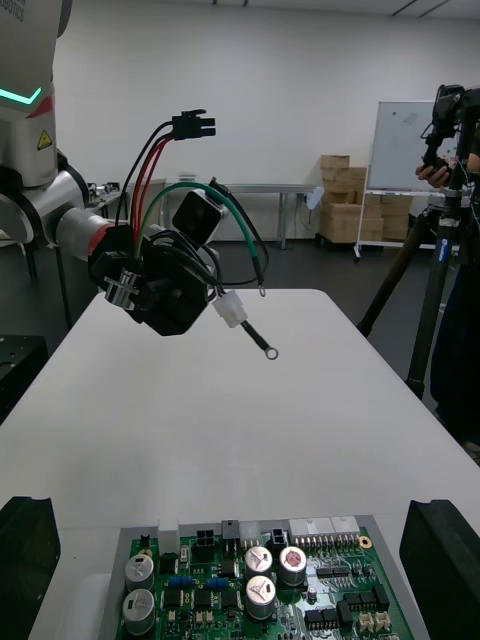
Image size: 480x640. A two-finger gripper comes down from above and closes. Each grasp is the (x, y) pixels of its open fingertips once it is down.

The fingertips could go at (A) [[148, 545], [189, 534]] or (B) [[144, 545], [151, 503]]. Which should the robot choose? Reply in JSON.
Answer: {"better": "A", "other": "slips"}

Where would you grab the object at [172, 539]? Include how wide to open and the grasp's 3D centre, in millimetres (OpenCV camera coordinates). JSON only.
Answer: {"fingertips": [[153, 556], [184, 531]], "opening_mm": 27, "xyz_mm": [-45, 155, 272]}

